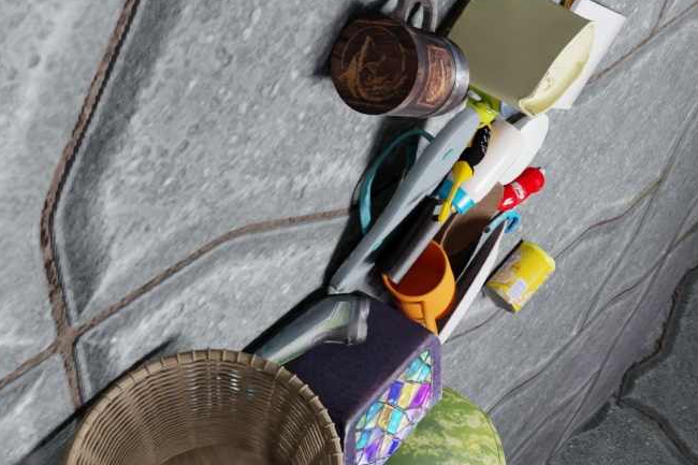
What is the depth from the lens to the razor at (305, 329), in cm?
103.2
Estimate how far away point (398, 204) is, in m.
0.991
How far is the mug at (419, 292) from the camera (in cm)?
116.5
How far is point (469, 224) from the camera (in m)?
1.208
